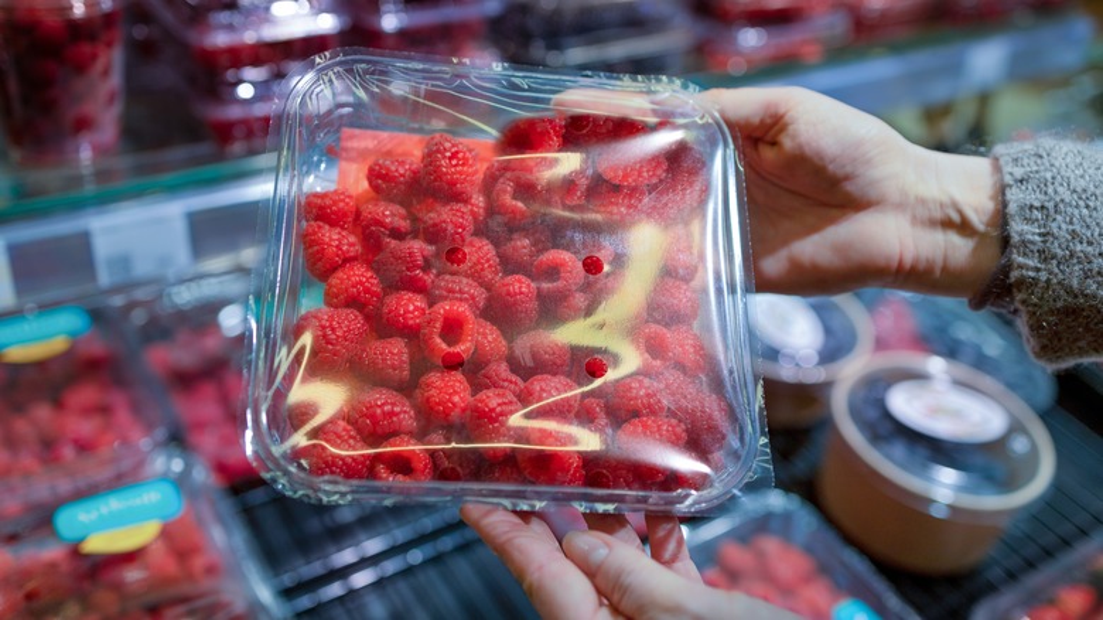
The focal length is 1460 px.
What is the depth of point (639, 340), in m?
0.528
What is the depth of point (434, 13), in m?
0.690
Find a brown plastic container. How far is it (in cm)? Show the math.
Position in the image: (929, 463)
Edges: (825, 460), (1054, 466)
Apparent size = sqrt((1054 - 825)^2 + (466 - 460)^2) = 229 px
Real size ≈ 11.5 cm
Depth = focal length * real size / apparent size = 1460 * 11.5 / 229 = 73.3 cm
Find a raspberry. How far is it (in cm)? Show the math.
Position in the image: (333, 336)
Edges: (296, 340), (368, 324)
Apparent size = sqrt((368 - 296)^2 + (340 - 324)^2) = 74 px
Real size ≈ 2.6 cm
Depth = focal length * real size / apparent size = 1460 * 2.6 / 74 = 51.3 cm
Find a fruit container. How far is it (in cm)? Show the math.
Position in the image: (501, 293)
Edges: (263, 234), (751, 357)
Apparent size = sqrt((751 - 263)^2 + (357 - 234)^2) = 503 px
Real size ≈ 18.2 cm
Depth = focal length * real size / apparent size = 1460 * 18.2 / 503 = 52.8 cm
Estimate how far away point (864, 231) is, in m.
0.618
